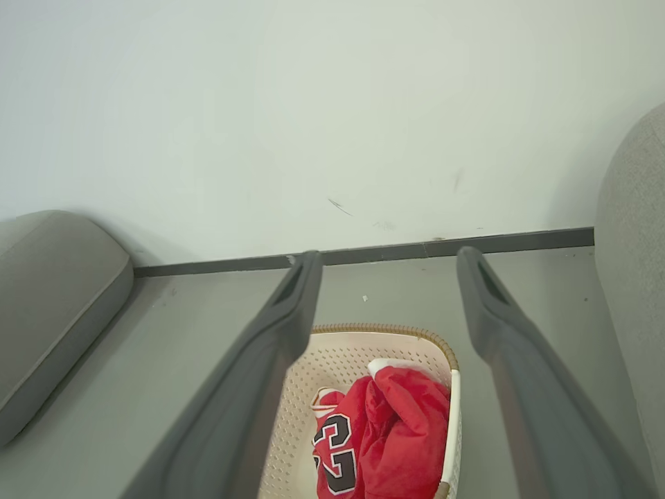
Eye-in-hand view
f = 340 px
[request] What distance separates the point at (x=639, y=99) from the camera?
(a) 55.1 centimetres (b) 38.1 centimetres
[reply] b
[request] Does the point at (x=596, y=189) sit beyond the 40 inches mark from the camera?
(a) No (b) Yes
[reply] a
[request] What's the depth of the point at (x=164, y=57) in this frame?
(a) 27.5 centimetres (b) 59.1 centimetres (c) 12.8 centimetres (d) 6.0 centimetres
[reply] b
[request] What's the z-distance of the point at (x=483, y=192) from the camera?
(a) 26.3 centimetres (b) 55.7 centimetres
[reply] b
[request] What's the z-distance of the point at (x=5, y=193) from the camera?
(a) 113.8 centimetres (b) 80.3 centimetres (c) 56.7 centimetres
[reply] a
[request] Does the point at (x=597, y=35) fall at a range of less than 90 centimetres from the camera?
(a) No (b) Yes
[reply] b
